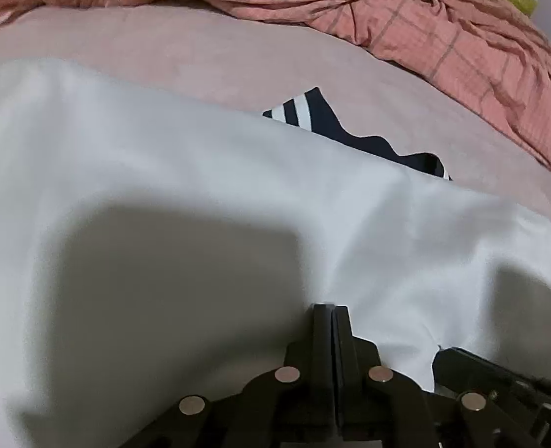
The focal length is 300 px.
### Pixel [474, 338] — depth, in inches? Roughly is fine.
6

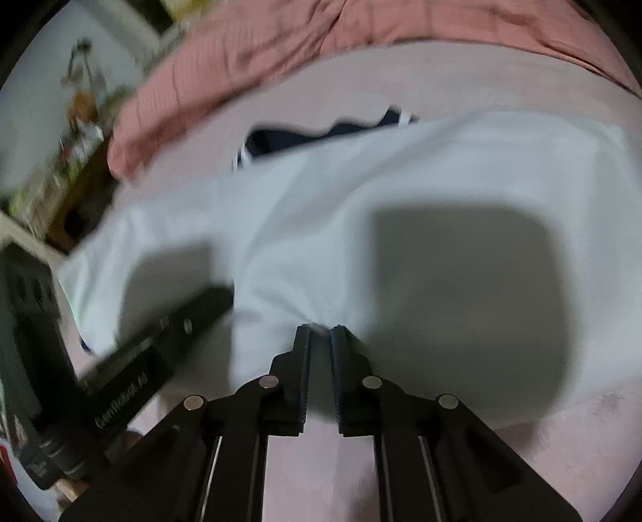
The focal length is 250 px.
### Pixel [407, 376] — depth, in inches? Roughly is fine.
4

